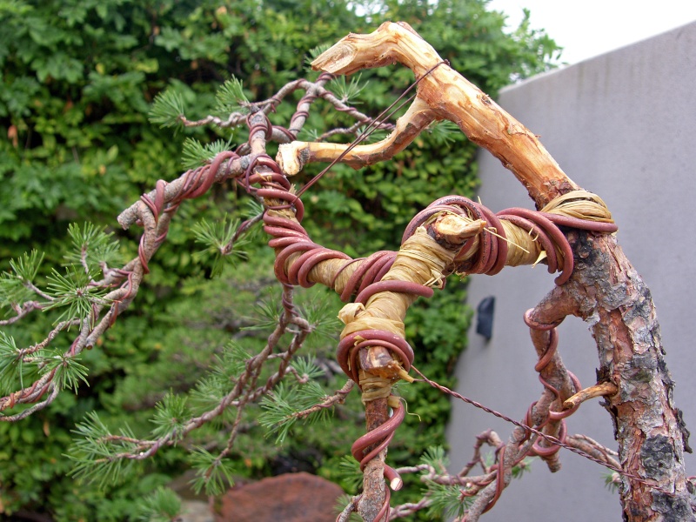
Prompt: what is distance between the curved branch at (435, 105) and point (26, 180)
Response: About 67 centimetres

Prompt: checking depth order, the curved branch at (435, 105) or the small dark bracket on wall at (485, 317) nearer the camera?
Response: The curved branch

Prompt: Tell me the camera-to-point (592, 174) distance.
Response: About 92 centimetres

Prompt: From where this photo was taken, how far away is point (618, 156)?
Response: About 87 centimetres

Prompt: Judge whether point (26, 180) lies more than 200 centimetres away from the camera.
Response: Nope

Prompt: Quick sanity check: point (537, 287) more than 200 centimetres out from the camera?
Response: Nope

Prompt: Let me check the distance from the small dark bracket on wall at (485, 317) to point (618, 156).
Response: About 35 centimetres

